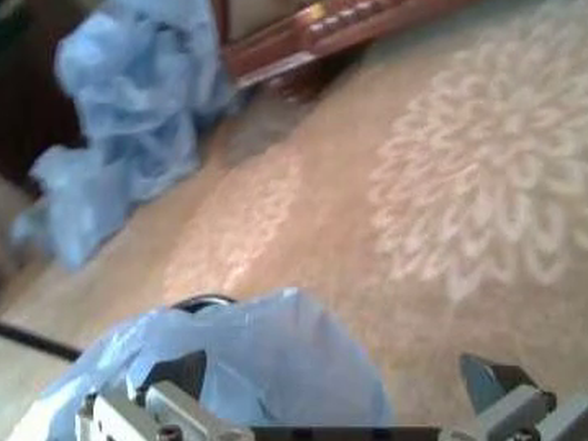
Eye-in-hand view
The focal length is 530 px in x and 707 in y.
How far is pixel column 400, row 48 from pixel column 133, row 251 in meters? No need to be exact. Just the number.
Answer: 0.7
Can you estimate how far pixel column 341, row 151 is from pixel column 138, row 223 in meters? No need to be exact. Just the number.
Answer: 0.6
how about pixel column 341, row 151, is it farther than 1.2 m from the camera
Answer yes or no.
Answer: No
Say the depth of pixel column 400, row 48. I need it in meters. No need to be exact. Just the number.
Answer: 1.0
